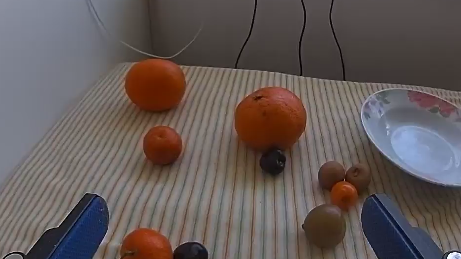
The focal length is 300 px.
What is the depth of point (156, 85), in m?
0.34
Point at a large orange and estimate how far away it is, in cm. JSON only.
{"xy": [272, 117], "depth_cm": 28.2}
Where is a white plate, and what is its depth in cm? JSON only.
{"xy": [425, 134], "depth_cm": 31.5}
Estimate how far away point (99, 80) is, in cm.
43.3
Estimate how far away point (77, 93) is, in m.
0.39
